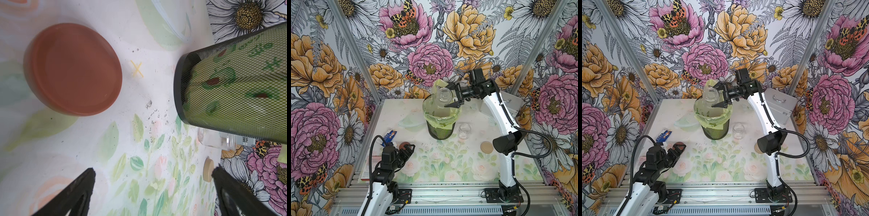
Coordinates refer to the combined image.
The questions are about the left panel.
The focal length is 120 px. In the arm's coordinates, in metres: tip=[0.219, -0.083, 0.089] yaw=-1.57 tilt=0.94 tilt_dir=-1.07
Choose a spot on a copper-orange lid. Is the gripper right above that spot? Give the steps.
Copper-orange lid: pixel (73, 69)
Where the gripper would land: (102, 146)
Error right in the image: about -0.032 m
Error up in the image: about 0.079 m
Image right, in the arm's axes = (cos(yaw), sin(yaw)) = (cos(-1.57), sin(-1.57)) = (0.001, -1.000)
Image up, in the arm's axes = (-sin(yaw), cos(yaw)) = (1.000, 0.001)
Move = error right * image right + error up * image up = -0.032 * (0.001, -1.000) + 0.079 * (1.000, 0.001) = (0.079, 0.032) m
Target = tip + move = (0.219, -0.083) + (0.079, 0.032) = (0.298, -0.051) m
Length of the move = sqrt(0.079^2 + 0.032^2) = 0.085 m
Lined up (within 0.02 m)? 0.085 >= 0.02, so no
